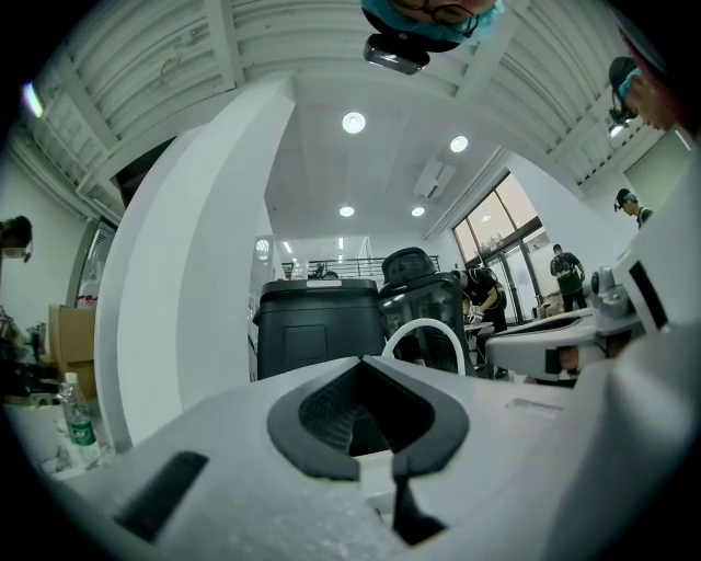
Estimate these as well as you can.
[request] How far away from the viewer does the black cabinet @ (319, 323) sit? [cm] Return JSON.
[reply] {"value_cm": 60.5}
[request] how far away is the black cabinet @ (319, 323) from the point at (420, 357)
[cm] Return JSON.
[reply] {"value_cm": 52.2}
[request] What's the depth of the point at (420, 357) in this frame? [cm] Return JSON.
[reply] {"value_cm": 74.1}
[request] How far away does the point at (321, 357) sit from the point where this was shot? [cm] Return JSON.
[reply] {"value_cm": 56.2}
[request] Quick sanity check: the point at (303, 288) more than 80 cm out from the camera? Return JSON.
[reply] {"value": false}
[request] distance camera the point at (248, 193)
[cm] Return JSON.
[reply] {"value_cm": 40.2}
